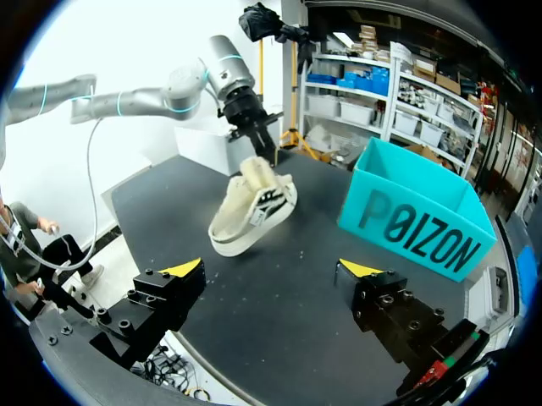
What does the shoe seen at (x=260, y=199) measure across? 12.2 cm
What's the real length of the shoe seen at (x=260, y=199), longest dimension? 19.6 cm
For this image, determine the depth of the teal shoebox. 26.4 cm
